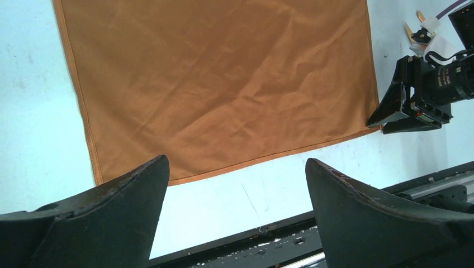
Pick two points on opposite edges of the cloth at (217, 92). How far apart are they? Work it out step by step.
Real size ≈ 48.2 cm
Edge pixels: (76, 92), (376, 92)
Size in pixels = 376 − 76 = 300 px
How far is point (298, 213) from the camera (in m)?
0.394
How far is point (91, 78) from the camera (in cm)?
28.8
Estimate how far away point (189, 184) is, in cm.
33.1
